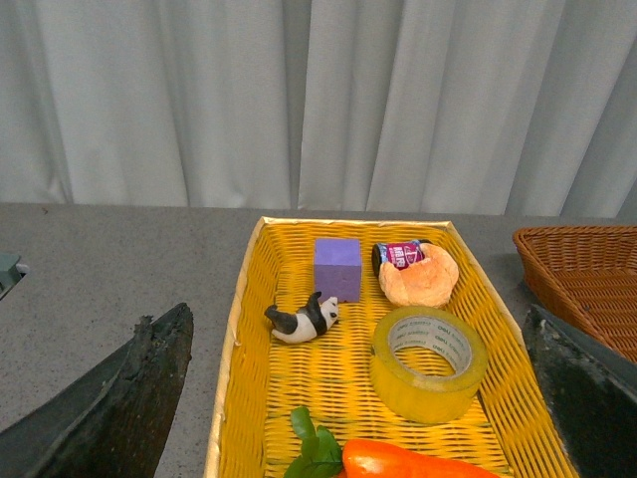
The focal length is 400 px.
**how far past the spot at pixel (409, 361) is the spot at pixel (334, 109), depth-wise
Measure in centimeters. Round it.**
18 cm.

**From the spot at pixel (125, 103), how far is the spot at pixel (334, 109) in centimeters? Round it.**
32 cm.

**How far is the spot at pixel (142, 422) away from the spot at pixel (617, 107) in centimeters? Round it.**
82 cm.

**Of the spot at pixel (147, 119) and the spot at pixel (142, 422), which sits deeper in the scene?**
The spot at pixel (147, 119).

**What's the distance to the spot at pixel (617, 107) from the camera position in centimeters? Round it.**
65 cm.

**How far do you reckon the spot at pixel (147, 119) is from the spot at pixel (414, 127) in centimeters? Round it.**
42 cm.

